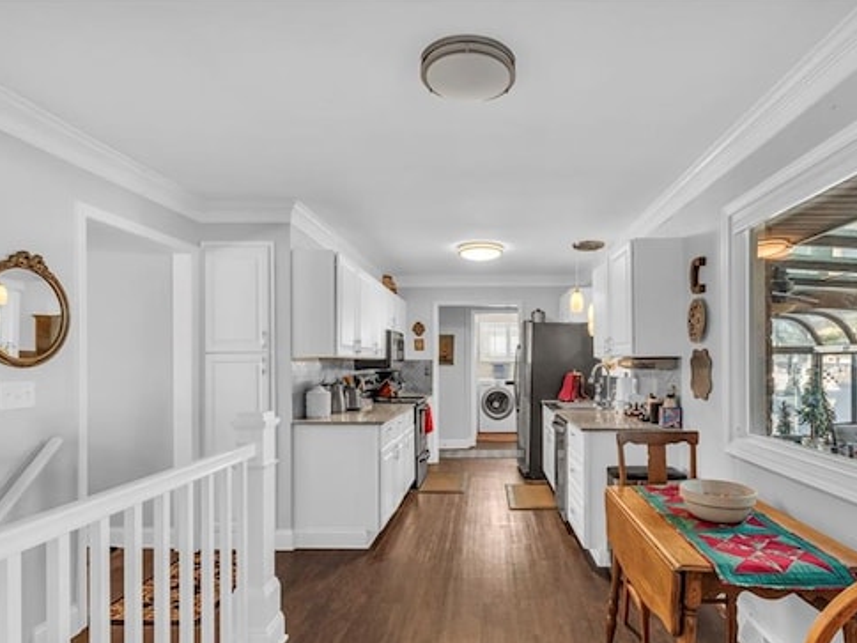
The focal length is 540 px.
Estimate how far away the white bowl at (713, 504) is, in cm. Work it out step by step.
Edges: (679, 497), (756, 503)
Real size: about 27.3 cm
Size in pixels = sqrt((756 - 679)^2 + (503 - 497)^2) = 77 px
Distance from the camera = focal length * real size / size in pixels = 540 * 27.3 / 77 = 191.5 cm
